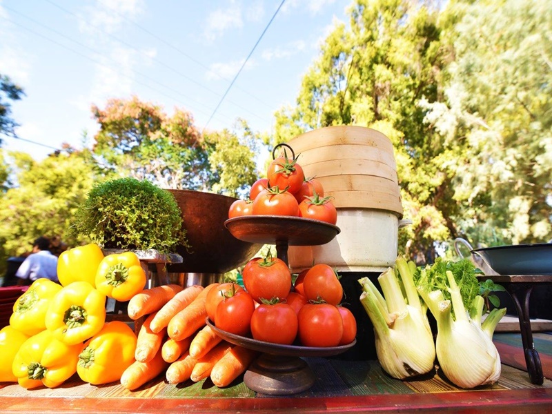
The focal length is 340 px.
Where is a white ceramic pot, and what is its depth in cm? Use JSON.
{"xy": [354, 243], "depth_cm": 67.0}
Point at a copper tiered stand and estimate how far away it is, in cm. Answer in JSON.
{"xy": [276, 356], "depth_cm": 51.6}
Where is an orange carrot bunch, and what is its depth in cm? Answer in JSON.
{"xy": [180, 339], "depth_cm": 54.1}
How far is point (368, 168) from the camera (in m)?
0.694
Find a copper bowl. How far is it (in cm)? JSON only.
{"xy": [209, 235], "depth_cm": 78.5}
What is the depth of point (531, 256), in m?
0.582
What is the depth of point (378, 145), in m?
0.719
